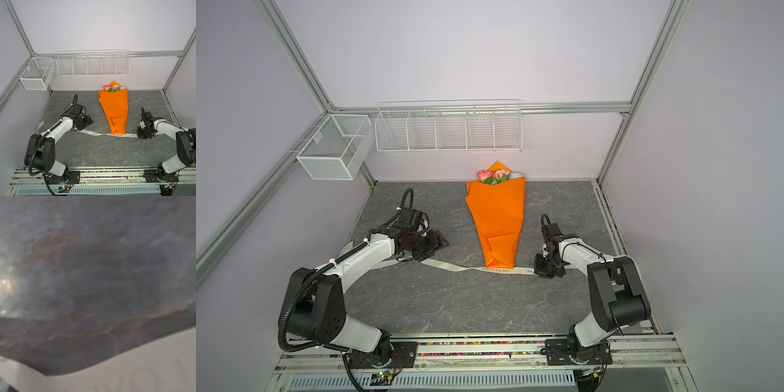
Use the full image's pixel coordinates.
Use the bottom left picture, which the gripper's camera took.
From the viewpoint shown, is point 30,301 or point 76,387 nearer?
point 30,301

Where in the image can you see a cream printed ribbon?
(147,391)

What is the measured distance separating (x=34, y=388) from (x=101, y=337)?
0.031 m

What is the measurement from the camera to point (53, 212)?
0.061 m

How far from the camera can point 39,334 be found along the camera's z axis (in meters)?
0.085

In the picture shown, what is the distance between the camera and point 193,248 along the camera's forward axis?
0.233 ft

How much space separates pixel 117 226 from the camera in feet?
0.214

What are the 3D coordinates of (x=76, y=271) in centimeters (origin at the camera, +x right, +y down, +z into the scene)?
(-0.7, -0.7, 7.2)

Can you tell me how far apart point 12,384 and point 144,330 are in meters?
0.051

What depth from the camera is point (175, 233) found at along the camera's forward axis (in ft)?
0.223

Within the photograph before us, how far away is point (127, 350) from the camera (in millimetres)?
90

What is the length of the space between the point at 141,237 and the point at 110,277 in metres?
0.014

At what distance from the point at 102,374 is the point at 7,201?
7.1 centimetres

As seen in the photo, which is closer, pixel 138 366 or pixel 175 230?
pixel 175 230

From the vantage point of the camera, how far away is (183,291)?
7.8cm

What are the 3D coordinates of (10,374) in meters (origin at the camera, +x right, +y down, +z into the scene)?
(-0.037, 0.032, 0.092)

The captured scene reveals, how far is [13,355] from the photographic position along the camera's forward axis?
90 millimetres
